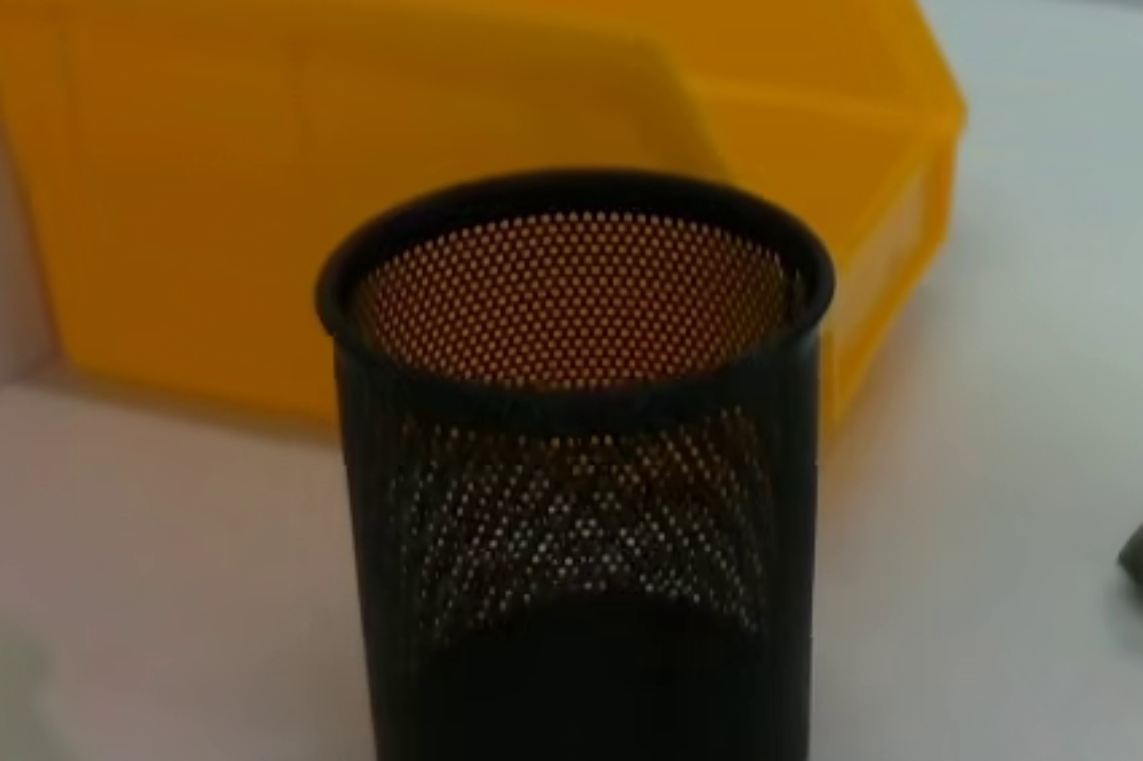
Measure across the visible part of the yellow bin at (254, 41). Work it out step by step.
Physical size ~ 23.9 cm
Opposite edges: (6, 125), (961, 125)
Apparent size = 961 - 6 = 955 px
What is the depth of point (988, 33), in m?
0.71
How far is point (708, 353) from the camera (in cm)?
30.9
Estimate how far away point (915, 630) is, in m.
0.35
